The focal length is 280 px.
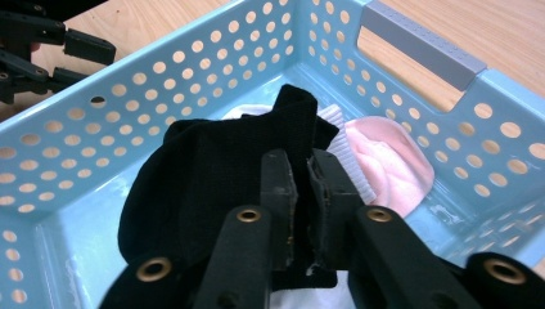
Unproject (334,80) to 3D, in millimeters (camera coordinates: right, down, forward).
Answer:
(54, -63, 239)

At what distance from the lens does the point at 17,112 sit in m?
0.287

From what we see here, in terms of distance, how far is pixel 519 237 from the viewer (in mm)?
116

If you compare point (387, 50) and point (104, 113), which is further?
point (387, 50)

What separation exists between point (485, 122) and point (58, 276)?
288 mm

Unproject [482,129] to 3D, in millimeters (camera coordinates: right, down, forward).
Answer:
(114, -13, 150)

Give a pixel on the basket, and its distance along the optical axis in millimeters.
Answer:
(160, 71), 192 millimeters

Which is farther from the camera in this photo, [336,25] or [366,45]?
[366,45]

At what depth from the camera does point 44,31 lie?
0.806ft

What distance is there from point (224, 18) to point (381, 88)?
0.121m

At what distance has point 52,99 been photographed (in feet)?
0.544

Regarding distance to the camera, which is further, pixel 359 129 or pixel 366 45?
pixel 366 45

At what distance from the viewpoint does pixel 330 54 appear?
0.741 ft

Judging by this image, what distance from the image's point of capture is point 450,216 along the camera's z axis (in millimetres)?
185

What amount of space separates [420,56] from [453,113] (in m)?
0.038

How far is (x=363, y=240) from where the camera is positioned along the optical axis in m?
0.065

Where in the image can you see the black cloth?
(212, 174)

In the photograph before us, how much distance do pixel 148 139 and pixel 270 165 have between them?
163mm

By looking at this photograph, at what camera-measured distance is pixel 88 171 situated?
212mm
